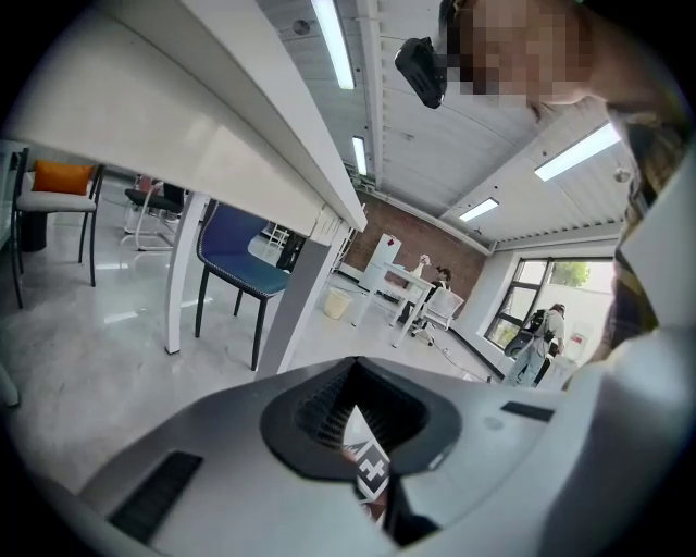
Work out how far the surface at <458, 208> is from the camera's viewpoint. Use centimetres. Roughly 333.4 cm
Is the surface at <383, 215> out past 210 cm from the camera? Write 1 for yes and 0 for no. 1
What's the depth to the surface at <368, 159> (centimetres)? Roughly 335.4 cm
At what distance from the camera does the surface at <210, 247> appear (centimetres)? Roughly 60.4 cm
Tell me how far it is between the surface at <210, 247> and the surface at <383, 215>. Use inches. Roughly 175.9 in
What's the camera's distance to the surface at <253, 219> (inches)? Roughly 32.2 in
